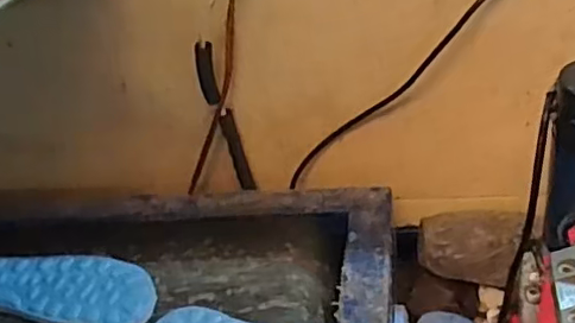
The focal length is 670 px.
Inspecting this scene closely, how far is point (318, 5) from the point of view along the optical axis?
2.106 ft

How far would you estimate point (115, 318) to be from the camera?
0.61 meters

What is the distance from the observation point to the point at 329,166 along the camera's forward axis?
72.8cm

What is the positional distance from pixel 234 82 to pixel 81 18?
15.5 centimetres

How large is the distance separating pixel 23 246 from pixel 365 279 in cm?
35.0

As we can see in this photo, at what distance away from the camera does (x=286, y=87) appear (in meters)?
0.69

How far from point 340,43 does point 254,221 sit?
7.89 inches

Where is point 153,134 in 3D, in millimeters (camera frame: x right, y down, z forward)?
(-139, -29, 748)

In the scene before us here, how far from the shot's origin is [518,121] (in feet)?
2.18

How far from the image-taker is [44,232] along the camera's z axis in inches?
28.75

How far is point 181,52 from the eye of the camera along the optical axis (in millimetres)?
695

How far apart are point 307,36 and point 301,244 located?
20.4 cm

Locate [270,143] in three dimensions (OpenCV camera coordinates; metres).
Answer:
(-0.015, -0.019, 0.719)

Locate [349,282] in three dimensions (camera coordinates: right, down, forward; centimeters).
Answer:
(5.7, 10.7, 59.6)

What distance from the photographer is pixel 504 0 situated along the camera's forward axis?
1.964 ft

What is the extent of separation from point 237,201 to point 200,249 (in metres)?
0.07

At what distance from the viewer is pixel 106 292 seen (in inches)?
24.92
